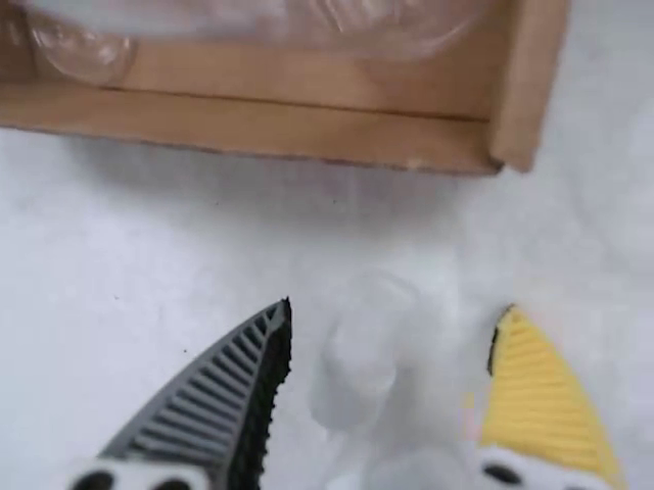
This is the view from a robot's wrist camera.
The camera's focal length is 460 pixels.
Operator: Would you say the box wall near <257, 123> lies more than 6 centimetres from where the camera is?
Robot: yep
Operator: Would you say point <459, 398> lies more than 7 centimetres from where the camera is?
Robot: yep
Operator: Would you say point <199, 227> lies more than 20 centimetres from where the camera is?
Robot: nope
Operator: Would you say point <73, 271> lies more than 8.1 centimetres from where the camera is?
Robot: yep
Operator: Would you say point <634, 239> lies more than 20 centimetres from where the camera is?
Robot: nope
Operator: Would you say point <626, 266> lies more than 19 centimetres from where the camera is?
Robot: nope
